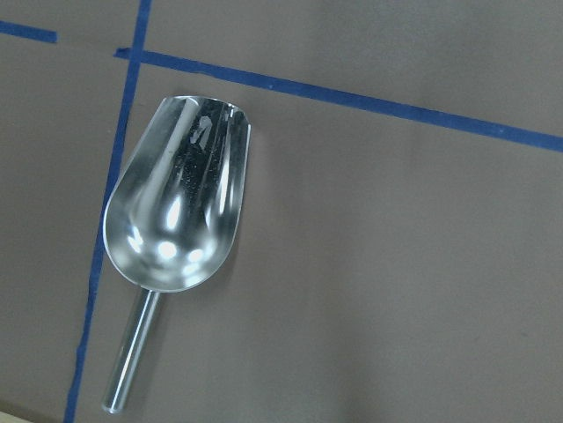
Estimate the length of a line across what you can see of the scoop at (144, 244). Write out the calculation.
Actual span ~ 8.6 cm
Endpoints: (104, 224), (208, 277)
Span in the image = sqrt((208 - 104)**2 + (277 - 224)**2) = 117 px
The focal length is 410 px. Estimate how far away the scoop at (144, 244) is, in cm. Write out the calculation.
Depth = focal length * actual span / span in the image = 410 * 8.6 / 117 = 30.1 cm
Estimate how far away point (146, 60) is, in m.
0.326
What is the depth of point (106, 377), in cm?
35.8
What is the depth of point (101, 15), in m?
0.329
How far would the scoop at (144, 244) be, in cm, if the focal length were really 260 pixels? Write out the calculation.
Depth = focal length * actual span / span in the image = 260 * 8.6 / 117 = 19.1 cm
